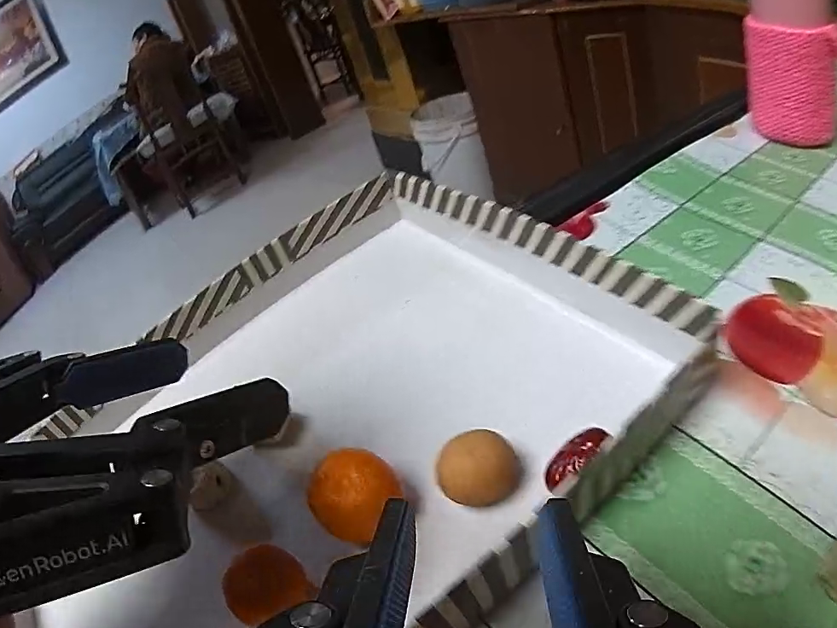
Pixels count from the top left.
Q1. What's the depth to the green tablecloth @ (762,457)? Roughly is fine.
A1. Looks like 180 mm.

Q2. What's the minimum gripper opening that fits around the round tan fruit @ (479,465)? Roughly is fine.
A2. I'd estimate 29 mm.

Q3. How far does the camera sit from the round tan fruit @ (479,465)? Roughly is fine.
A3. Roughly 175 mm.

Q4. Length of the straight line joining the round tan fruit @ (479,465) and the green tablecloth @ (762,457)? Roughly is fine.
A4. About 110 mm.

